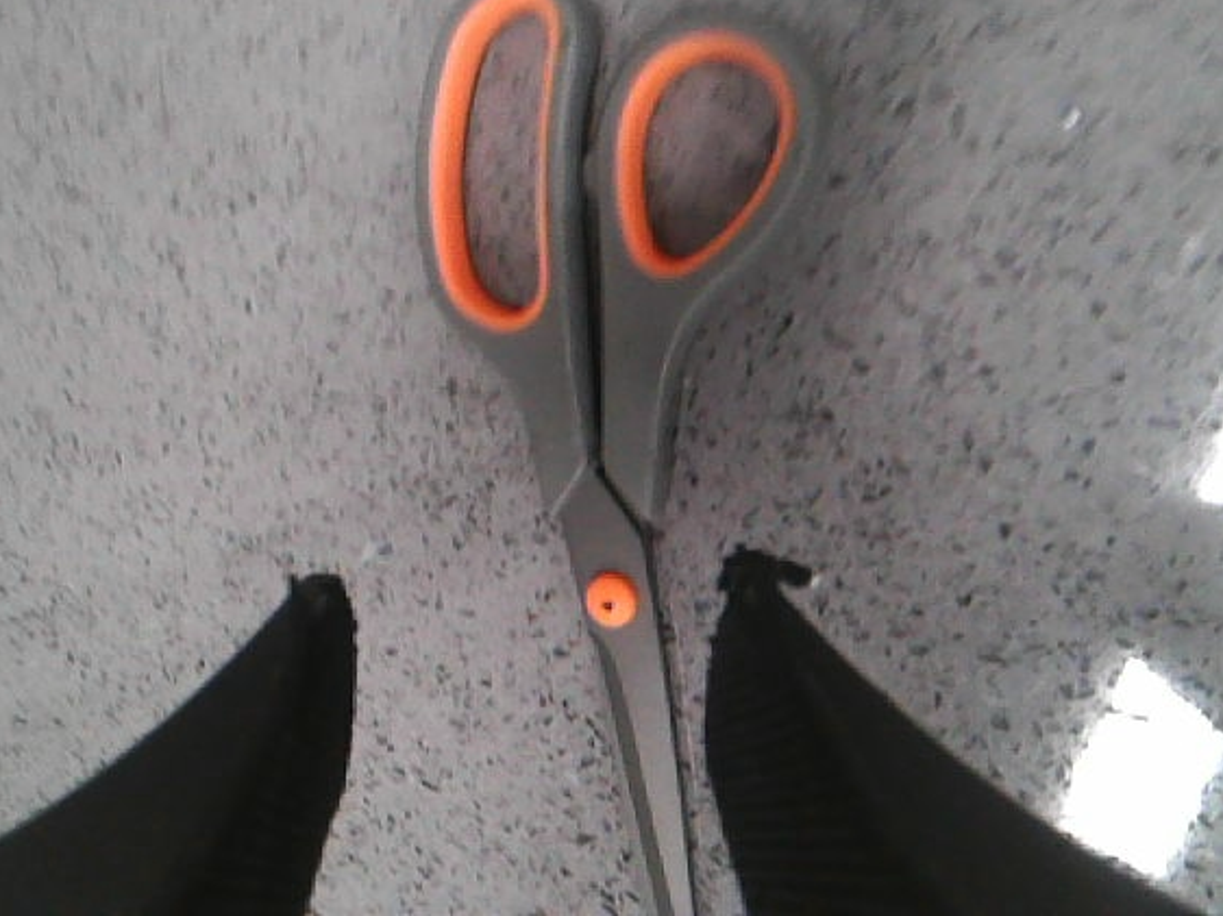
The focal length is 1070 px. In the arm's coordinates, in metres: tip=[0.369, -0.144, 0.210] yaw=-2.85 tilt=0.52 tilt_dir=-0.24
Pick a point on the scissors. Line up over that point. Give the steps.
Scissors: at (590, 351)
Where the gripper would land: (738, 490)
Gap right in the image ≈ -0.028 m
Gap up in the image ≈ 0.024 m
Image right, in the arm's axes = (cos(yaw), sin(yaw)) = (cos(-2.85), sin(-2.85)) = (-0.958, -0.287)
Image up, in the arm's axes = (-sin(yaw), cos(yaw)) = (0.287, -0.958)
Move = gap right · image right + gap up · image up = -0.028 · (-0.958, -0.287) + 0.024 · (0.287, -0.958) = (0.034, -0.015) m
Target = tip + move = (0.369, -0.144) + (0.034, -0.015) = (0.403, -0.159) m
Distance to move = √(0.034² + (-0.015)²) = 0.037 m
Lined up before the move (within 0.02 m)? 0.037 ≥ 0.02, so no
